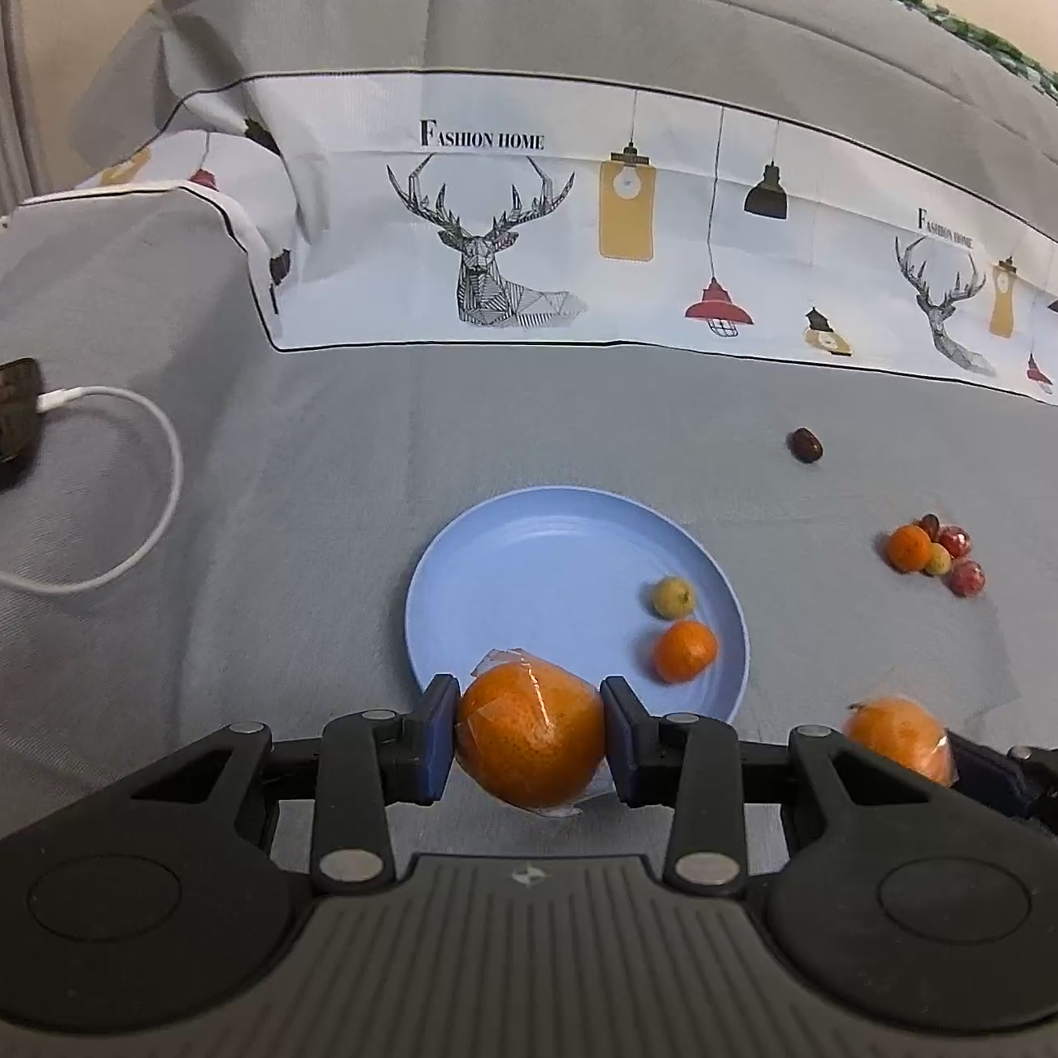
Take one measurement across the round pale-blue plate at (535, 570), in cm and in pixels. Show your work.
True size ≈ 19.7 cm
Edge pixels: (412, 578), (743, 614)
Size in pixels = sqrt((743 - 412)^2 + (614 - 578)^2) = 333 px
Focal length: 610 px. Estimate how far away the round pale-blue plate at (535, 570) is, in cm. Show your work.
Distance = focal length * true size / size in pixels = 610 * 19.7 / 333 = 36.1 cm
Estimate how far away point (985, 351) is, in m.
0.66
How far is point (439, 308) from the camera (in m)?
0.54
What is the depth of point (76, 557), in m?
0.20
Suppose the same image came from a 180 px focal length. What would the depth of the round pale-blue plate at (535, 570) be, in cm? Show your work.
Distance = focal length * true size / size in pixels = 180 * 19.7 / 333 = 10.6 cm
